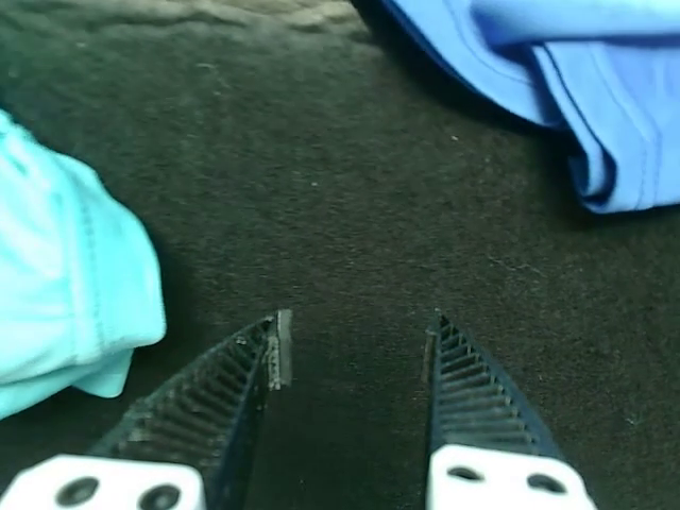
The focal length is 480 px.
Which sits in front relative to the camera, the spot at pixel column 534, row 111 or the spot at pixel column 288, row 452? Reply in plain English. The spot at pixel column 534, row 111, I think.
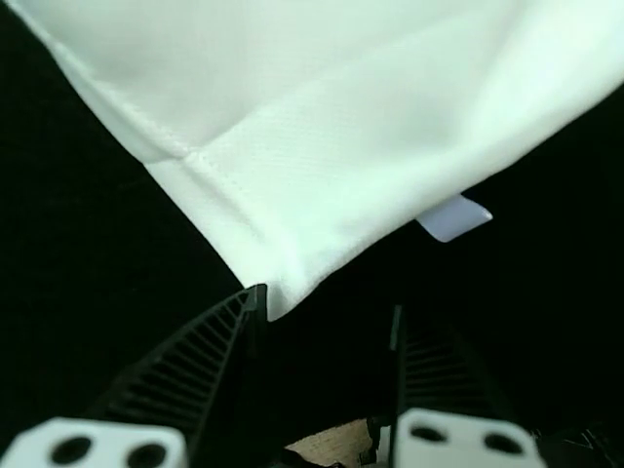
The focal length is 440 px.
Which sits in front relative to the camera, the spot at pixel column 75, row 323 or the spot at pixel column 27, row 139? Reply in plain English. The spot at pixel column 27, row 139, I think.
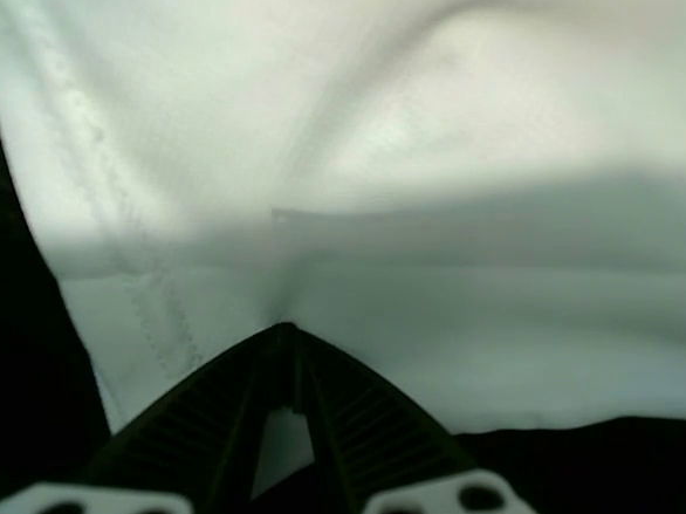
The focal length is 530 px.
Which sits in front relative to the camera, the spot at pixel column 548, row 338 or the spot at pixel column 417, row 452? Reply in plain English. The spot at pixel column 417, row 452, I think.
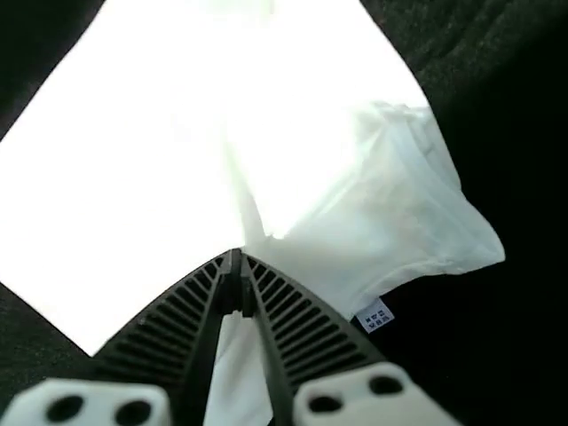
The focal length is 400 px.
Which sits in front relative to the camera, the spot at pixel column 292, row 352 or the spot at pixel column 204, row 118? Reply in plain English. The spot at pixel column 292, row 352, I think.
